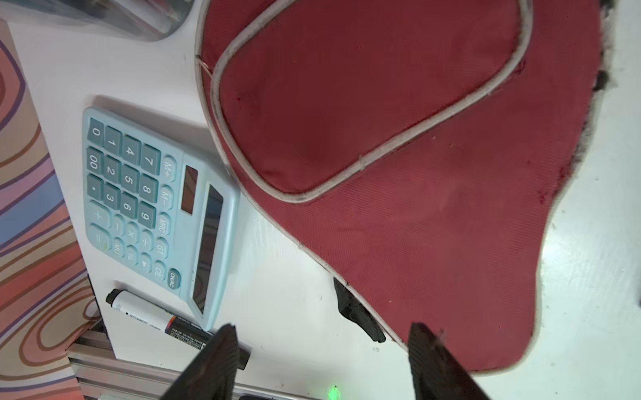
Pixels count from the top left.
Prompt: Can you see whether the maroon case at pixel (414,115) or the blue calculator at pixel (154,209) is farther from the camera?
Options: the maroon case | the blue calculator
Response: the blue calculator

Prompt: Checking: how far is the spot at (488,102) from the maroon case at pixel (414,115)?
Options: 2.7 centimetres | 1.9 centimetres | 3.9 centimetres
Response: 3.9 centimetres

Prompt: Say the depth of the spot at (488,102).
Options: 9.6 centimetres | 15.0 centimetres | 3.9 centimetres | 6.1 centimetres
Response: 15.0 centimetres

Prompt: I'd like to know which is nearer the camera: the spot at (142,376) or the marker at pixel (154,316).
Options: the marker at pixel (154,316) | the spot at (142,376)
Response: the marker at pixel (154,316)

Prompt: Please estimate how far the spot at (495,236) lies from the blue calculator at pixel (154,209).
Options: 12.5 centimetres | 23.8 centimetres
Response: 23.8 centimetres

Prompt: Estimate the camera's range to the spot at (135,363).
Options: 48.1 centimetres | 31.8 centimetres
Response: 31.8 centimetres

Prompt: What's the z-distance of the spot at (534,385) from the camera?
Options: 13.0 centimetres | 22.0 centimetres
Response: 22.0 centimetres

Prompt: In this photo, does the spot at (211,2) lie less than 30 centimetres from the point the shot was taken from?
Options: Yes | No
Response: Yes

